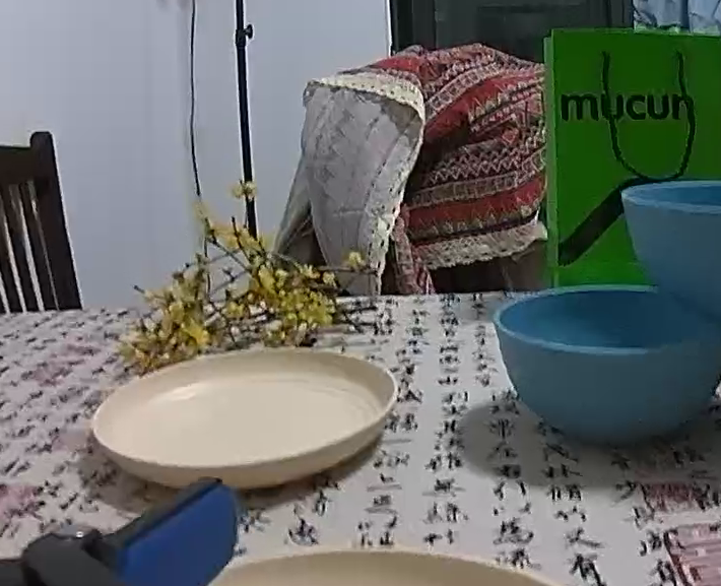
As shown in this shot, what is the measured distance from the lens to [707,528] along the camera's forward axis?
332 millimetres

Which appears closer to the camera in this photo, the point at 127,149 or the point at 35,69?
the point at 35,69

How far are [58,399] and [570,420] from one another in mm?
421

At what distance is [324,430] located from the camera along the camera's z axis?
1.626ft

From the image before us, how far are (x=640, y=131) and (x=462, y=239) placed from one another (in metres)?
0.630

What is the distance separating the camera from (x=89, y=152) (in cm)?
164.7

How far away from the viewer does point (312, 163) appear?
1.343 meters

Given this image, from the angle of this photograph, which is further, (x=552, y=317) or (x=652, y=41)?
(x=652, y=41)

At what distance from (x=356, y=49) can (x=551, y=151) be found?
147.1cm

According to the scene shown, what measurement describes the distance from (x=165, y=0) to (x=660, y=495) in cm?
204.1

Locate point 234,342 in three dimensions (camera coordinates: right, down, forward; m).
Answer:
(-0.124, 0.048, 0.730)

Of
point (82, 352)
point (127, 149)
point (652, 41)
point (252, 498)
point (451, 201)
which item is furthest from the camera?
point (127, 149)

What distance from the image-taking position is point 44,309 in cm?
136.4

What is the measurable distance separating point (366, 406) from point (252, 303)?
0.226 metres

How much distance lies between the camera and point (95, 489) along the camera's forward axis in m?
0.440

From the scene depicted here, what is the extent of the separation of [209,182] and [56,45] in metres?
0.680

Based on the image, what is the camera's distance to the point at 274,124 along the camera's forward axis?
209.9cm

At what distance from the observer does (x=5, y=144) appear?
51.56 inches

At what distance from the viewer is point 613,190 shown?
2.250 feet

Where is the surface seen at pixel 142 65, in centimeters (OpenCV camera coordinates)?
(-59.9, -60.3, 191.1)

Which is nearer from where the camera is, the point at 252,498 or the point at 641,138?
the point at 252,498

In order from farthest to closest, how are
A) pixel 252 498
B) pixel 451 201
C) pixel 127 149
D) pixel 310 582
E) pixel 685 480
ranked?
pixel 127 149 > pixel 451 201 > pixel 252 498 > pixel 685 480 > pixel 310 582

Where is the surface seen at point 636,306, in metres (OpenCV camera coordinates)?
(0.193, 0.009, 0.507)
